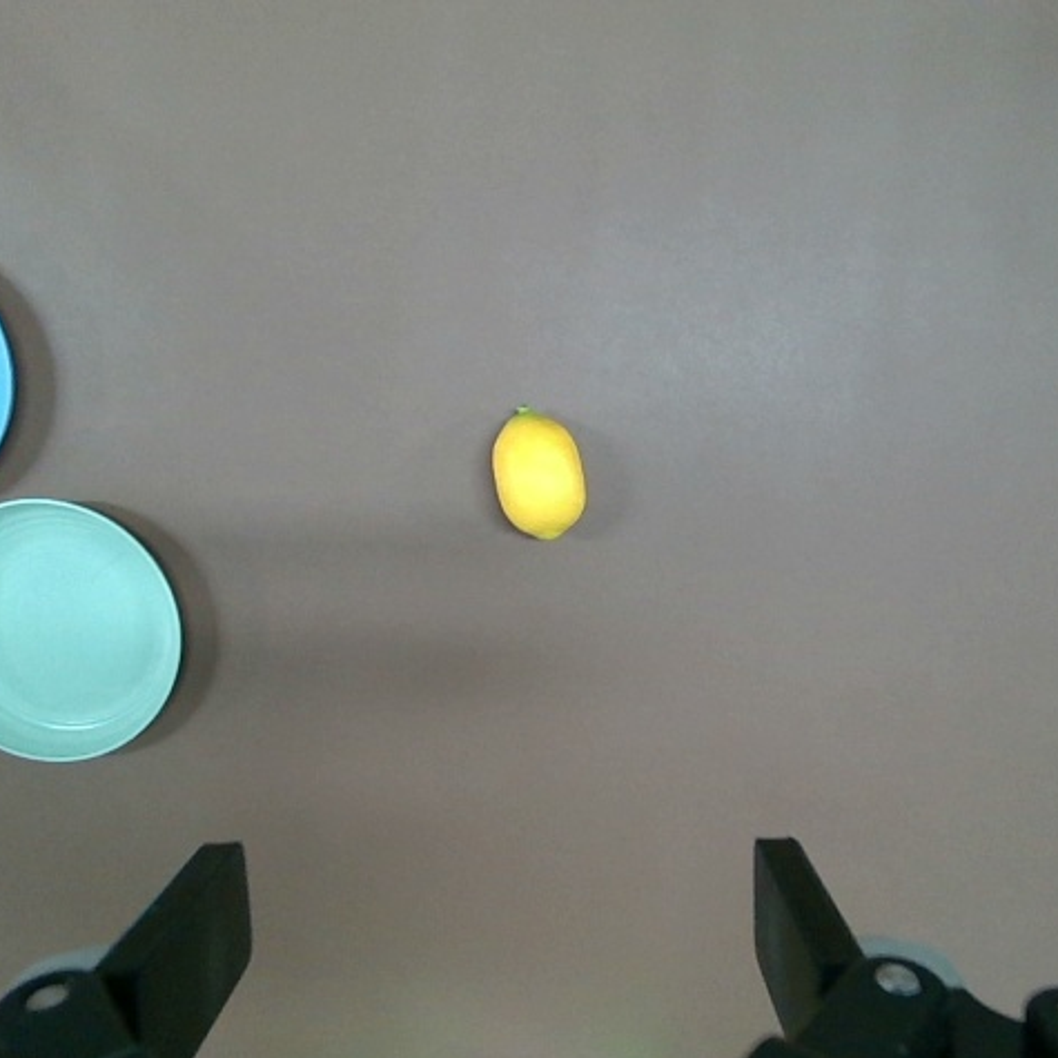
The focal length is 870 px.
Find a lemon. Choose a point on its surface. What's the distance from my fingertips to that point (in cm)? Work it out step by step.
Where the fingertips would meet: at (503, 851), depth ≈ 16.4 cm
Lemon: at (537, 466), depth ≈ 57.2 cm
Forward = object depth - fingertip depth = 57.2 - 16.4 = 40.8 cm
Right of the fingertips ≈ -0.4 cm
Down from the fingertips ≈ -10.7 cm
Total distance = √(forward² + right² + down²) = √(40.8² + (-0.4)² + (-10.7)²) = 42.2 cm
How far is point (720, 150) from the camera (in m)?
0.588
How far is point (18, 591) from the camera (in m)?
0.646
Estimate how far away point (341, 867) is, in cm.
68.2
